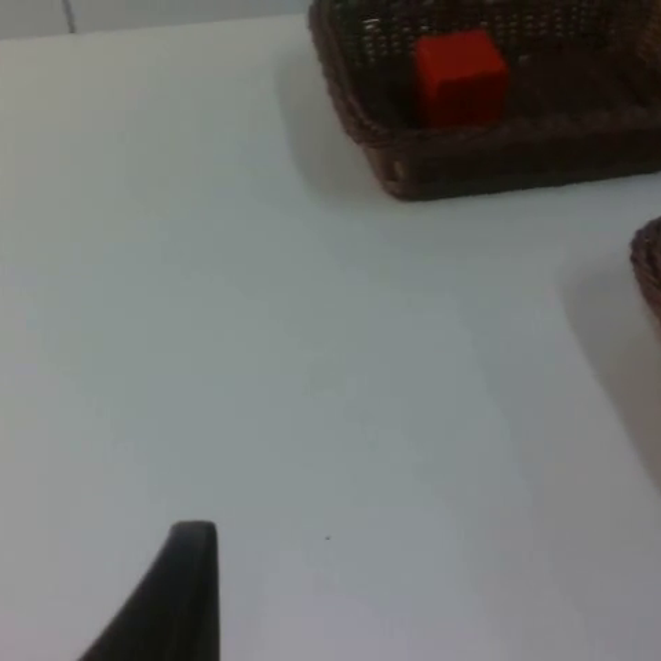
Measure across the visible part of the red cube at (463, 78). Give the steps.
True size ≈ 5.7 cm
Edges: (418, 82), (506, 75)
Size in pixels = √((506 - 418)² + (82 - 75)²) = 88 px
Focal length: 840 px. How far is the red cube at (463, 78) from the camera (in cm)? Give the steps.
Depth = focal length × true size / size in pixels = 840 × 5.7 / 88 = 54.4 cm
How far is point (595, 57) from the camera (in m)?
0.653
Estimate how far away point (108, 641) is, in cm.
8.5
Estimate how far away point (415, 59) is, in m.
0.593
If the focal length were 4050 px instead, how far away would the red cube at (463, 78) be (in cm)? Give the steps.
Depth = focal length × true size / size in pixels = 4050 × 5.7 / 88 = 262.3 cm
